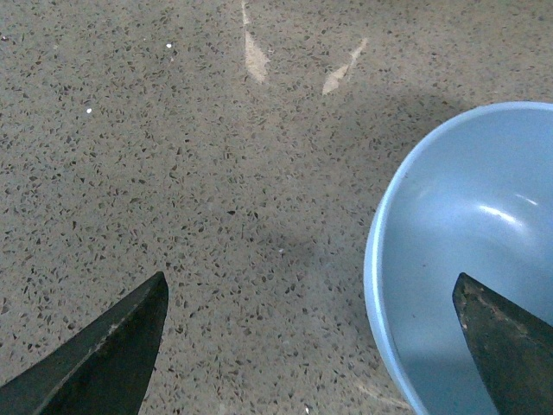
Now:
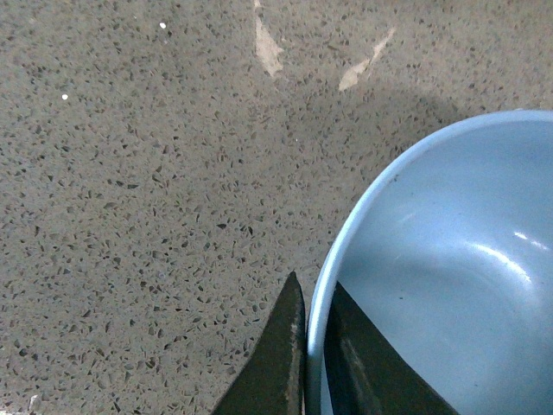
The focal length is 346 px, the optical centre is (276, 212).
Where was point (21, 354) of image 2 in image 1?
[69, 327]
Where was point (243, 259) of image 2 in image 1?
[251, 239]
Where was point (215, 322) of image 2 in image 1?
[231, 293]
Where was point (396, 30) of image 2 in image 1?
[368, 40]
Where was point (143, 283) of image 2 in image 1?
[168, 263]
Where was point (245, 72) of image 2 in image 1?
[242, 82]
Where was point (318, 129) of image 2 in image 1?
[307, 127]
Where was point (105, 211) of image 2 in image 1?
[131, 205]
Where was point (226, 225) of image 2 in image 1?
[235, 211]
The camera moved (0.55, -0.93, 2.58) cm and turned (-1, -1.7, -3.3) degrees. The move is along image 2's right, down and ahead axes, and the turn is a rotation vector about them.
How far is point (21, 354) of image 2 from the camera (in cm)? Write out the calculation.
Match in image 1: (69, 327)
Lens distortion: small
Without the rotation = (69, 327) rotated by (1, 1.7, 3.3) degrees = (78, 307)
Shift in x = 78 - 21 = 57 px
Pixels from centre = 78 - 276 = -198 px
Depth = (focal length · move right - pixels from centre · move ahead) / shift = (346 · 0.55 - (-198) · 2.58) / 57 = (190.3 - (-510.84)) / 57 = 701.14 / 57 = 12.3 cm
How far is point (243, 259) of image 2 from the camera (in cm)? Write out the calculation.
Match in image 1: (251, 239)
Lens distortion: small
Without the rotation = (251, 239) rotated by (1, 1.7, 3.3) degrees = (260, 232)
Shift in y = 232 - 259 = -27 px
Pixels from centre = 232 - 212 = 20 px
Depth = (focal length · move down - pixels from centre · move ahead) / shift = (346 · (-0.93) - 20 · 2.58) / (-27) = (-321.78 - 51.6) / (-27) = -373.38 / (-27) = 13.8 cm
